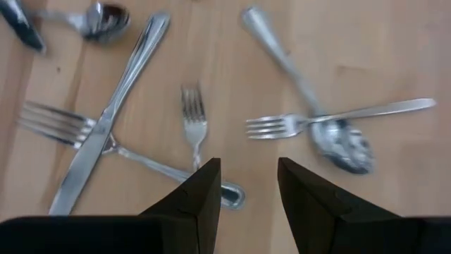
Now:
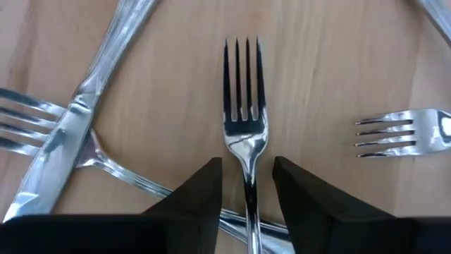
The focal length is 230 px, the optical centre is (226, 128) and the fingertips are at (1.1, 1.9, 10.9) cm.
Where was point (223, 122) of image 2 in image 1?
[183, 125]
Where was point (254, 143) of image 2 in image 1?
[199, 136]
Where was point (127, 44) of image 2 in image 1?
[129, 88]
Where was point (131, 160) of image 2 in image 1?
[133, 146]
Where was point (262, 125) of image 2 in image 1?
[203, 126]
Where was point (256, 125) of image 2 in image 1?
[200, 126]
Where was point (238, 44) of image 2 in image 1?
[189, 86]
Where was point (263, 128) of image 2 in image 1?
[203, 127]
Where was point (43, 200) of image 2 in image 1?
[80, 176]
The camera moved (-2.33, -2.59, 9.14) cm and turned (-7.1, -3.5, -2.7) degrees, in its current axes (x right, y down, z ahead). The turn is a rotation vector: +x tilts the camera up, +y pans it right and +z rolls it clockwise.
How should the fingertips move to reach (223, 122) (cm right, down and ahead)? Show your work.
In image 1: (183, 125)
Lens distortion: small
Corrected for the turn = (183, 125) rotated by (7.1, 3.5, 2.7) degrees = (198, 95)
Shift in y = 95 - 122 = -27 px
Pixels from centre = 95 - 128 = -33 px
Depth = (focal length · move down - pixels from centre · move ahead) / shift = (230 · (-2.59) - (-33) · 9.14) / (-27) = (-595.7 - (-301.62)) / (-27) = -294.08 / (-27) = 10.9 cm
Right of the camera = (x - centre x) · depth / focal length = (223 - 226) · 10.9 / 230 = -0.1 cm
Down from the camera = (y - centre y) · depth / focal length = (122 - 128) · 10.9 / 230 = -0.3 cm
From the fingertips = (right, down, depth) - fingertips = (-0.1, -0.3, 10.9) - (1.1, 1.9, 10.9) = (-1.2, -2.2, 0.0) cm
Between the fingers? no
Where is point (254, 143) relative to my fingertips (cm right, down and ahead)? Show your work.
In image 1: (199, 136)
Lens distortion: small
Corrected for the turn = (199, 136) rotated by (7.1, 3.5, 2.7) degrees = (213, 107)
Shift in x = 213 - 254 = -41 px
Pixels from centre = 213 - 226 = -13 px
Depth = (focal length · move right - pixels from centre · move ahead) / shift = (230 · (-2.33) - (-13) · 9.14) / (-41) = (-535.9 - (-118.82)) / (-41) = -417.08 / (-41) = 10.2 cm
Right of the camera = (x - centre x) · depth / focal length = (254 - 226) · 10.2 / 230 = 1.2 cm
Down from the camera = (y - centre y) · depth / focal length = (143 - 128) · 10.2 / 230 = 0.7 cm
From the fingertips = (right, down, depth) - fingertips = (1.2, 0.7, 10.2) - (1.1, 1.9, 10.9) = (0.1, -1.2, -0.7) cm
Between the fingers? maybe
